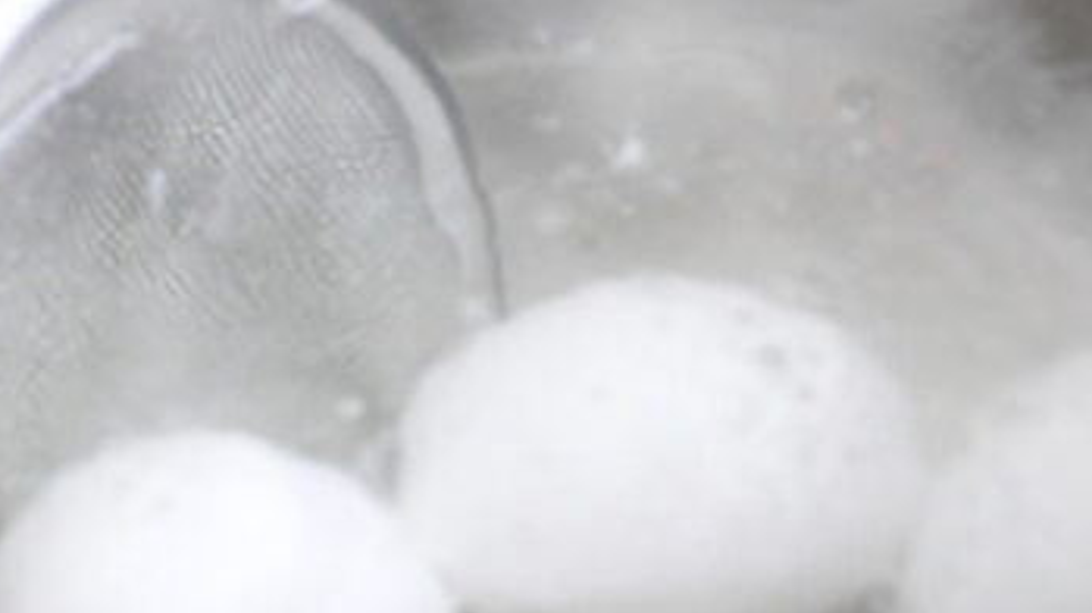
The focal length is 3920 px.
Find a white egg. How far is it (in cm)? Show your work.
Location: (658, 470)
Edges: (402, 470), (915, 470)
Apparent size = 915 − 402 = 513 px
Real size ≈ 5.5 cm
Distance from the camera = focal length × real size ÷ apparent size = 3920 × 5.5 ÷ 513 = 42.0 cm
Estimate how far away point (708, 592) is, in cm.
41.7
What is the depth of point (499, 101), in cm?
49.4
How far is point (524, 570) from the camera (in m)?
0.422
